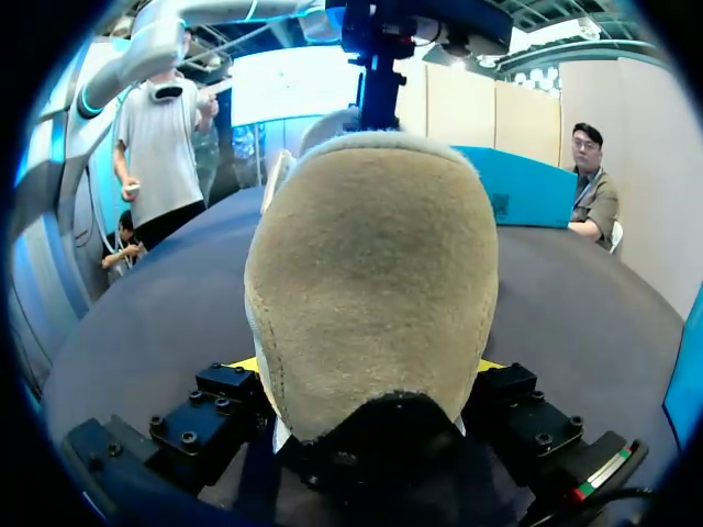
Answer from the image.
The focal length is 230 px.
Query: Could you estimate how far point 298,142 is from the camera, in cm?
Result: It's about 171.6 cm away.
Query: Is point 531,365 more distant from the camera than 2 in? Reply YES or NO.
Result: YES.
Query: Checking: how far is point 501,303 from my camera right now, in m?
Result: It's roughly 0.185 m from the lens.
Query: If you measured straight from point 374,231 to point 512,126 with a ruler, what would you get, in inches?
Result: I get 111.1 in.
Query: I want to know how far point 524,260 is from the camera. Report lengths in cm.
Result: Roughly 25.7 cm.
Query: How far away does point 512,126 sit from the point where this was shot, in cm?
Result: It's roughly 179.2 cm from the lens.
